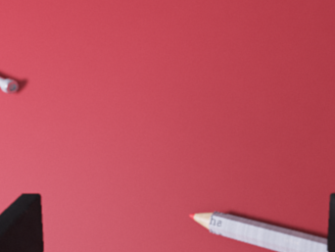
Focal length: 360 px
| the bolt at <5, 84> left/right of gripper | left |
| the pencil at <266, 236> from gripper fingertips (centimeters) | 8.2 |
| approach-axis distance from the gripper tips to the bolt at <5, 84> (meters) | 0.203 |
